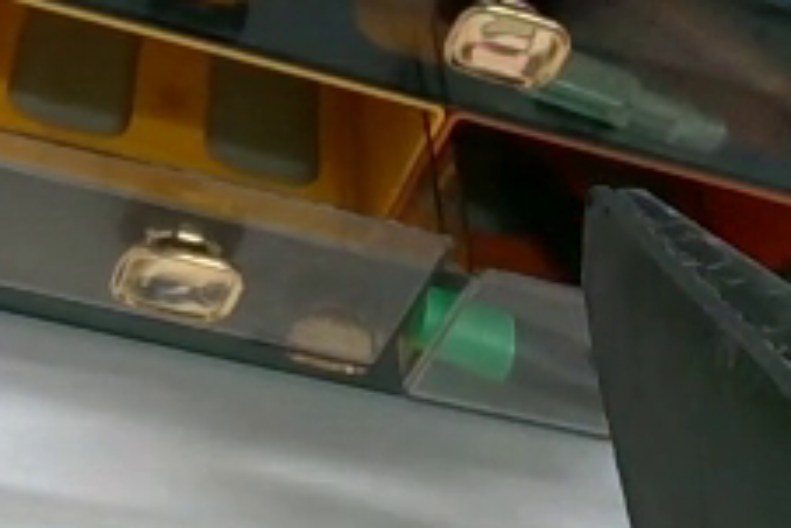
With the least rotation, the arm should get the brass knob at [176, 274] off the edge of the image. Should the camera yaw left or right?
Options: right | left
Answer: right
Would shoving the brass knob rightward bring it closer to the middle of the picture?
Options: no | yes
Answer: yes
